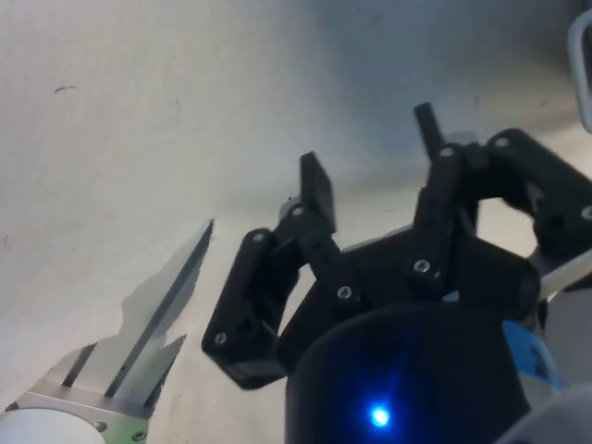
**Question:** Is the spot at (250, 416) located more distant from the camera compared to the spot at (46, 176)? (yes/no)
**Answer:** Yes

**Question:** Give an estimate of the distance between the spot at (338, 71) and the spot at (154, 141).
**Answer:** Approximately 6.2 in

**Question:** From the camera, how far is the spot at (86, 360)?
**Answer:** Approximately 19.8 in

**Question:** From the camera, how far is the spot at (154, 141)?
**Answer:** Approximately 17.2 in

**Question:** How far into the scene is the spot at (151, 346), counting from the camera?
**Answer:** Approximately 20.3 in

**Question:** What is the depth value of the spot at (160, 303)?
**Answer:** Approximately 19.7 in

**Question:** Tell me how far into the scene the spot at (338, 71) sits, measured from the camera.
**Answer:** Approximately 18.1 in

